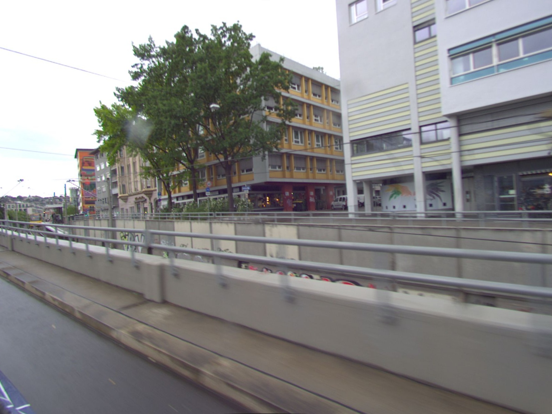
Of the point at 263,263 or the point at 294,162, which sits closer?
the point at 263,263

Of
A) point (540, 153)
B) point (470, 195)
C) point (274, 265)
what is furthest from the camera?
point (470, 195)

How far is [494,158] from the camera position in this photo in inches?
752

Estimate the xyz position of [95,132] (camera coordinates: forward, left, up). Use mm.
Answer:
(41819, 22206, 8936)

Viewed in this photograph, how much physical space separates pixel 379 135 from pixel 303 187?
19955 millimetres

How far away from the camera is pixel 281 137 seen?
3356cm

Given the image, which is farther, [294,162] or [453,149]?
[294,162]

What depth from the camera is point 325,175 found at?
47.4m

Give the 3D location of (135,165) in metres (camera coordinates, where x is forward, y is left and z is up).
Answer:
(66.39, 27.40, 7.85)

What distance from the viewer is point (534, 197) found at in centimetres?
1838

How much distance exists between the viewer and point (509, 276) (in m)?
9.21

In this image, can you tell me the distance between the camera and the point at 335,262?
1275 centimetres

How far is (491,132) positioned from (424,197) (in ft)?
16.9

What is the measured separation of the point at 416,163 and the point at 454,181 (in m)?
3.04

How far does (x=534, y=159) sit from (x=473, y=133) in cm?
324

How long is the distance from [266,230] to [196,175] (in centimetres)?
2765

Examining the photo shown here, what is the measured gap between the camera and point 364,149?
82.8ft

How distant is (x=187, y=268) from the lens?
1952 cm

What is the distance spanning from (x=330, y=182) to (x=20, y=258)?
1582 inches

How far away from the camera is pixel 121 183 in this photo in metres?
69.7

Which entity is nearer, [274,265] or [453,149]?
[274,265]

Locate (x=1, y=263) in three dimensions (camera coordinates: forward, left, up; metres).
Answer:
(9.10, 7.40, -1.47)

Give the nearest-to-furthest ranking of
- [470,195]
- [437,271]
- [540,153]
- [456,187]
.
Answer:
1. [437,271]
2. [540,153]
3. [456,187]
4. [470,195]
